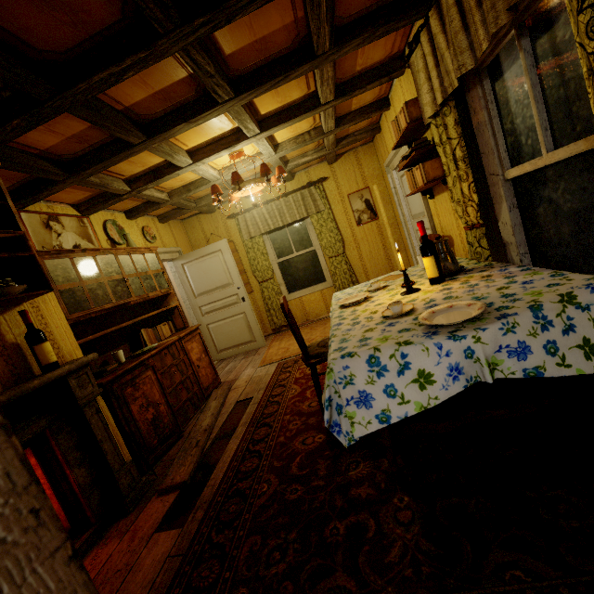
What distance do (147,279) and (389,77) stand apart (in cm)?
362

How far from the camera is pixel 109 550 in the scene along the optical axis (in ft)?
6.48

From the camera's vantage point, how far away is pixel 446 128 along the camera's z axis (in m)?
2.18

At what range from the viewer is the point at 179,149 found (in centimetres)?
318

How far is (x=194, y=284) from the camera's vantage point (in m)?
5.52

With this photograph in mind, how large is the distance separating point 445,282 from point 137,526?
2.78 metres

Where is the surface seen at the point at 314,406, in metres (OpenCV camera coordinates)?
(0.16, 1.05, 2.83)

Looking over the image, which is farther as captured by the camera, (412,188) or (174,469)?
(412,188)

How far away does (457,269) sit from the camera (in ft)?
7.32

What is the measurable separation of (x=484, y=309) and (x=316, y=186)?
482cm

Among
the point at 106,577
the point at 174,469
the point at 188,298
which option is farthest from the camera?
the point at 188,298

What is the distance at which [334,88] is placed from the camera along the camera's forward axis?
292 centimetres

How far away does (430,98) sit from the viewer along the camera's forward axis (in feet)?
7.18

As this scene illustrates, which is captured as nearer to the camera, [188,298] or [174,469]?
[174,469]

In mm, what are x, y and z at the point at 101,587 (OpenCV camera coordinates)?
(-1128, 1680, 1715)

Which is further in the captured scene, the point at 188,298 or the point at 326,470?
the point at 188,298

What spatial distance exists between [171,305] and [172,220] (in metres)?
2.46

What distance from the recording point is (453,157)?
223 centimetres

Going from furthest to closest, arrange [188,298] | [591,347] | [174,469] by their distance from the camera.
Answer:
1. [188,298]
2. [174,469]
3. [591,347]

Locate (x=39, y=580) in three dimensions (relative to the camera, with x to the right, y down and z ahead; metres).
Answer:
(-0.35, 0.38, 0.40)

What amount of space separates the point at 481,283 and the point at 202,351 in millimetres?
3615

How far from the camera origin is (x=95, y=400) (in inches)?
93.0

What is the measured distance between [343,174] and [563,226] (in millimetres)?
4414
